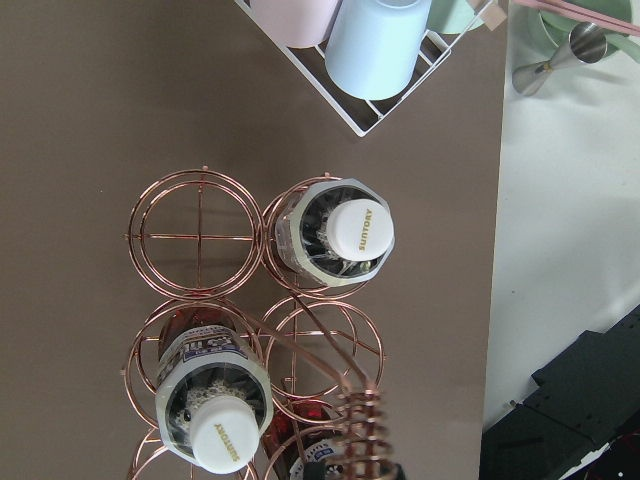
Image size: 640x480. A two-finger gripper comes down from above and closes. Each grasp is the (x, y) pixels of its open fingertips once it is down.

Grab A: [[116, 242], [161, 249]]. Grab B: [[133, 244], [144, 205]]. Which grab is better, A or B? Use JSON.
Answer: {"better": "A", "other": "slips"}

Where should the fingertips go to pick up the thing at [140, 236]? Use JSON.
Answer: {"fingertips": [[118, 220], [160, 228]]}

